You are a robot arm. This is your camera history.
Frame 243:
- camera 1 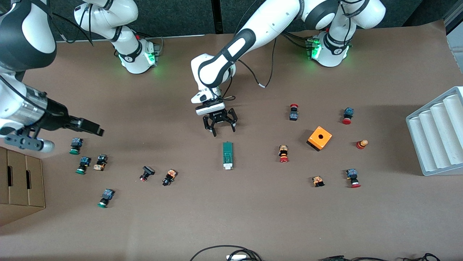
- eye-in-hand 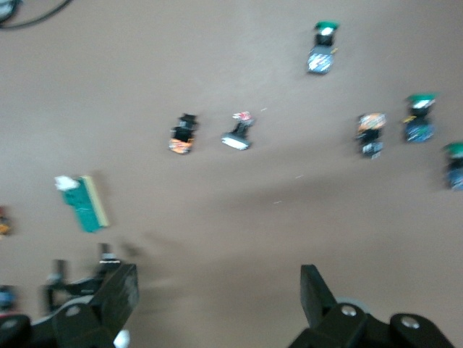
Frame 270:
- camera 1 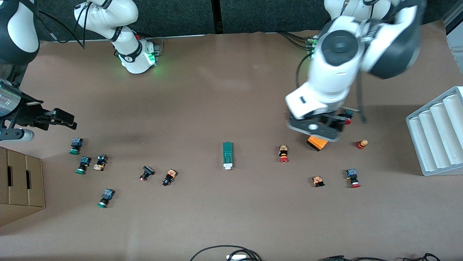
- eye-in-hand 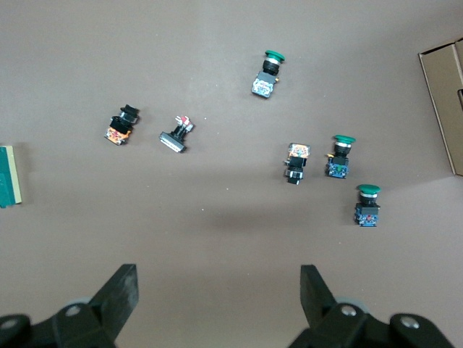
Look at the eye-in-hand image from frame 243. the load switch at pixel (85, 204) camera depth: 59.3 cm
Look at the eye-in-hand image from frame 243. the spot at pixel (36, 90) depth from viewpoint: 58.2 cm
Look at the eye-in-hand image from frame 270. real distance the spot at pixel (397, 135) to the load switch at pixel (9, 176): 77.1 cm
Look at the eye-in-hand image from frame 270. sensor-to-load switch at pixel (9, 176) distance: 56.2 cm
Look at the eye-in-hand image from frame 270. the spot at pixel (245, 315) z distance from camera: 61.1 cm
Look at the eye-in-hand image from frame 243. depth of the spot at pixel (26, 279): 70.8 cm
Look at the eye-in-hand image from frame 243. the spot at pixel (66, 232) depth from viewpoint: 65.5 cm
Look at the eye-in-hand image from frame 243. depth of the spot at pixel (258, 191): 56.1 cm
